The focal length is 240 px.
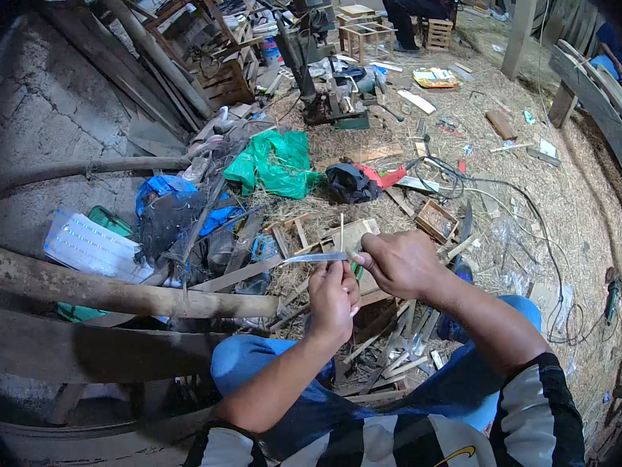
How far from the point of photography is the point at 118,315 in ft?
1.811

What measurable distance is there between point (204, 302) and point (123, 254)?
1.575 ft

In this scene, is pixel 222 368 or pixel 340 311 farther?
pixel 222 368

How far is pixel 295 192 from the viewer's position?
915 millimetres

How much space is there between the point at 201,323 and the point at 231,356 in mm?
554

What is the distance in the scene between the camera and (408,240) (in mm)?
305

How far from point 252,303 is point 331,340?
1.766 ft

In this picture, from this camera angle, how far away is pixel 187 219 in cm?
80.3

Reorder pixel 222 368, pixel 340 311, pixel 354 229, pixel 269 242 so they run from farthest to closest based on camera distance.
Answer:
pixel 269 242, pixel 354 229, pixel 222 368, pixel 340 311

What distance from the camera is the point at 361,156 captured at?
0.988 meters

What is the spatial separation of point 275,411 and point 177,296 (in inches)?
16.76

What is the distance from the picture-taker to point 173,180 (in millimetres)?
959

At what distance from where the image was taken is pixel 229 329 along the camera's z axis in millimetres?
889

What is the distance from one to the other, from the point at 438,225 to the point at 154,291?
0.981 metres

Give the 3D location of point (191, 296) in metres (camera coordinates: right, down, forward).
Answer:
(-0.334, 0.174, 0.597)

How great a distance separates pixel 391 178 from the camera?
884mm

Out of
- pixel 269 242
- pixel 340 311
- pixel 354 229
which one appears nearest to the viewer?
pixel 340 311

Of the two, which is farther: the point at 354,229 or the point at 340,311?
the point at 354,229

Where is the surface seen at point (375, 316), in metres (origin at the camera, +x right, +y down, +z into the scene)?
(0.220, 0.280, 0.761)

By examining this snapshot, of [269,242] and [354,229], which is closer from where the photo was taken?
[354,229]

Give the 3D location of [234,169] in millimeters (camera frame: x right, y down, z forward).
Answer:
(-290, -243, 852)

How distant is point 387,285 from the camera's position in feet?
0.972

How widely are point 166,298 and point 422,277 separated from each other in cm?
57.7
